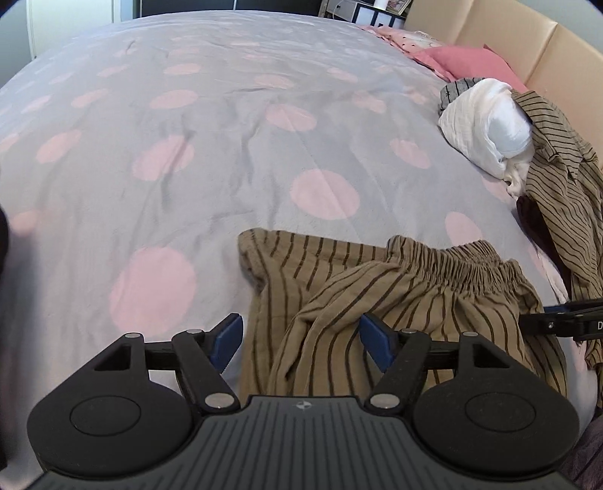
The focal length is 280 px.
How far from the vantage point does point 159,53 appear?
1.451 feet

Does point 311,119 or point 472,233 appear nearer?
point 472,233

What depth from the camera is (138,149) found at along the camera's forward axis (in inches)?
9.88

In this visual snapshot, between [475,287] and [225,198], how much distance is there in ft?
0.716

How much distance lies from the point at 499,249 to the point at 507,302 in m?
0.148

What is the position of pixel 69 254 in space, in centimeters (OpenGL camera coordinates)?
(-19.2, -0.3, -17.0)

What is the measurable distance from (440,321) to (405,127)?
35.2cm

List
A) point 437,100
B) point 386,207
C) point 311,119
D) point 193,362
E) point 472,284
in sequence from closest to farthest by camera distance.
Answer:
point 193,362 < point 472,284 < point 386,207 < point 311,119 < point 437,100

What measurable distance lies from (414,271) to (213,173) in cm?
19.6

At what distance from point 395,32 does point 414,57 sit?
0.282 m

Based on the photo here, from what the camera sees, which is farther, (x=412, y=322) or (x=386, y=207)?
(x=386, y=207)

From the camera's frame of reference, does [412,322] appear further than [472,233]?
No

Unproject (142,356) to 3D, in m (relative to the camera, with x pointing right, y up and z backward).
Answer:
(-0.051, -0.033, -0.074)

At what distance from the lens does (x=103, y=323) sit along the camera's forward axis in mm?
152

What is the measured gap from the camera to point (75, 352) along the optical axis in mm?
135

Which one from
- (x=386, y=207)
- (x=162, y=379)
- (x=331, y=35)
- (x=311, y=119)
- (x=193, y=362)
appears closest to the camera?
(x=193, y=362)

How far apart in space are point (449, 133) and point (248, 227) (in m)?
0.398

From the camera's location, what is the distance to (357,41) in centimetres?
77.8

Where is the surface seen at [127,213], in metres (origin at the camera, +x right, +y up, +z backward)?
(-0.151, 0.032, -0.205)

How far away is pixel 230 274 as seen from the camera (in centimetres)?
19.7

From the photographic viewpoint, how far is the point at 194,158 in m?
0.258

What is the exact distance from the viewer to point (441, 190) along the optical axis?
1.055 feet

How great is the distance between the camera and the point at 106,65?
0.392m
